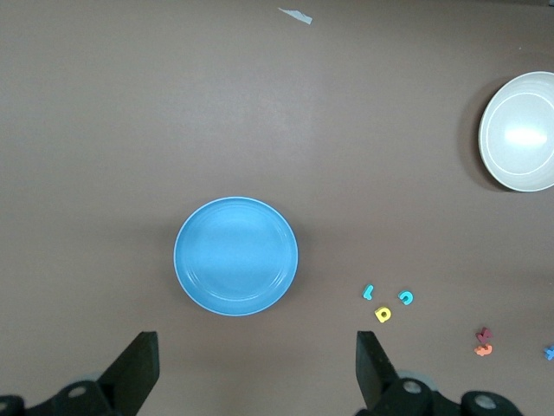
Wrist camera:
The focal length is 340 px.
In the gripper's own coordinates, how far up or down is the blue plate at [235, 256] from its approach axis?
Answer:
46 millimetres down
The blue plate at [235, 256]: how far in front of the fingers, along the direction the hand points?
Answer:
Roughly 394 millimetres
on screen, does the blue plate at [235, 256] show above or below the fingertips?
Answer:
Above
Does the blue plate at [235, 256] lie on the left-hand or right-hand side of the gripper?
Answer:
Left
